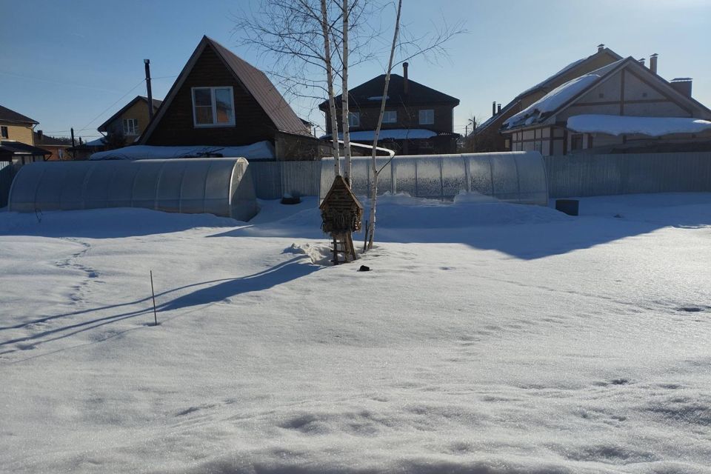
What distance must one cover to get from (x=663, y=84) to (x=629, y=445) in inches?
1061

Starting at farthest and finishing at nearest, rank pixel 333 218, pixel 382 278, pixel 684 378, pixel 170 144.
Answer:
pixel 170 144 → pixel 333 218 → pixel 382 278 → pixel 684 378

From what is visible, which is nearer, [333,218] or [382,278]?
[382,278]

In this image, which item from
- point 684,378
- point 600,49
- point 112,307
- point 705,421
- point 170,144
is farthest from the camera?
point 600,49

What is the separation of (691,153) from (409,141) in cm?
1793

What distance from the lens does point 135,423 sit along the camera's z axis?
127 inches

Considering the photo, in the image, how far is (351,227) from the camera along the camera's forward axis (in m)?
8.87

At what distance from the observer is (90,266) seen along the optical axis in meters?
7.80

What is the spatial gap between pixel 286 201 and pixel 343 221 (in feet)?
35.2

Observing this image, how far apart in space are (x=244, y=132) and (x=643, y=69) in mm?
19588

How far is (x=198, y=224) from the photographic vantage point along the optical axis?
1442cm

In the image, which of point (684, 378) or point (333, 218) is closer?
point (684, 378)

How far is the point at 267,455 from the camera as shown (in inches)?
96.0

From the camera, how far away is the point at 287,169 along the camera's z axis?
20.5m

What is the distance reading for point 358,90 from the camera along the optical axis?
130ft

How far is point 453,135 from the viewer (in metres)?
35.6

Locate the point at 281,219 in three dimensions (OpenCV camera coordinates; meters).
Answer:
(-2.45, -0.58, 16.09)

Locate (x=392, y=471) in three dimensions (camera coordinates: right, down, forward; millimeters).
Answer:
(170, 1087, 2244)

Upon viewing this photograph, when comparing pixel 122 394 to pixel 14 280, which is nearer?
pixel 122 394

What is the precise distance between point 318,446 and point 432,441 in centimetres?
59

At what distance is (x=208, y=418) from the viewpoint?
10.3 feet

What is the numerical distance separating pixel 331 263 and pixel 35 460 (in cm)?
649

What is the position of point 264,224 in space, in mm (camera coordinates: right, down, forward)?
(-2726, -364, 14430)
